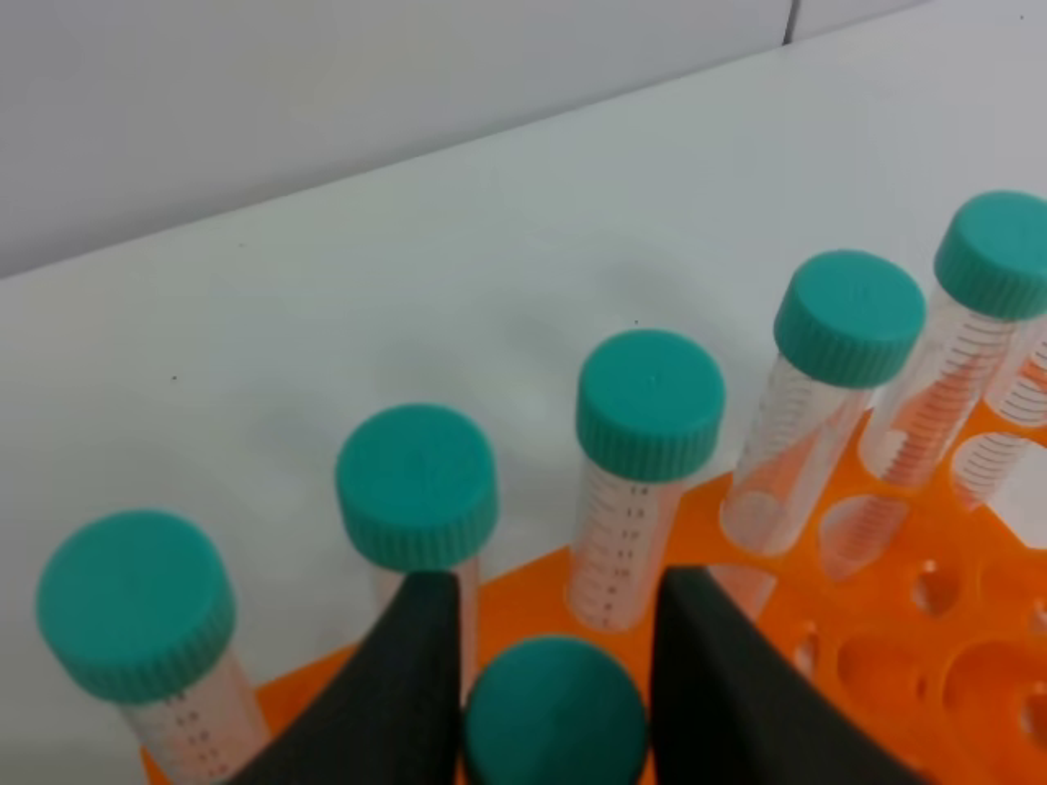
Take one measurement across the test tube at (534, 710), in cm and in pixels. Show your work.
Actual size: about 1.8 cm
Endpoints: (468, 710), (643, 710)
Apparent size = 643 - 468 = 175 px
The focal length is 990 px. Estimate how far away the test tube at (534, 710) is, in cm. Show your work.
Depth = focal length * actual size / apparent size = 990 * 1.8 / 175 = 10.2 cm
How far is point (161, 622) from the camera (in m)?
0.113
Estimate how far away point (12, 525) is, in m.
0.265
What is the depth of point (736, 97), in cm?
41.9
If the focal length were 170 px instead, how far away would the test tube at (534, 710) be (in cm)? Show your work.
Depth = focal length * actual size / apparent size = 170 * 1.8 / 175 = 1.7 cm
